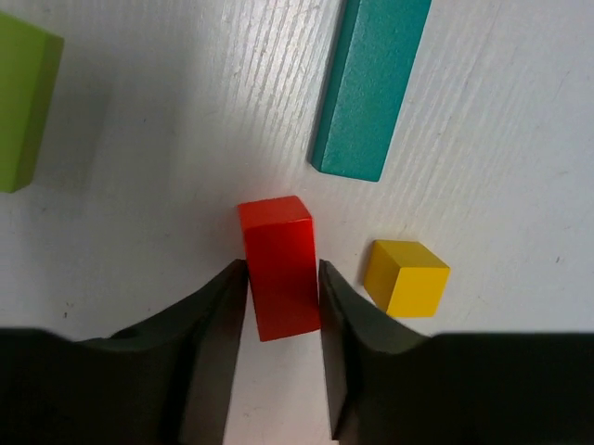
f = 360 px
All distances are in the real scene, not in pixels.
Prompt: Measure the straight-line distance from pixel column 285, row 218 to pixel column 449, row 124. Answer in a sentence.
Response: The distance is about 8.3 cm.

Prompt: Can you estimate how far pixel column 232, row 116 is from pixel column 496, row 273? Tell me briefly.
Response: Looks like 15.7 cm.

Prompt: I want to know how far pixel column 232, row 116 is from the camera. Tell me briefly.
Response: 12.9 cm from the camera.

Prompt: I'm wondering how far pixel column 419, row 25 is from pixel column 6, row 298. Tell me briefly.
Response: roughly 17.8 cm

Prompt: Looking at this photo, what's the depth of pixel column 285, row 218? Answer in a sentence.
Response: I'd say 12.5 cm.

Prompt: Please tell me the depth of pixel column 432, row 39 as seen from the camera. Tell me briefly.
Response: Maybe 13.5 cm.

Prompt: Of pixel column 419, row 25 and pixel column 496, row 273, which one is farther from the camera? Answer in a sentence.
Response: That's pixel column 496, row 273.

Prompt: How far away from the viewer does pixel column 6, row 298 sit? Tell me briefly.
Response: Around 13.6 cm.

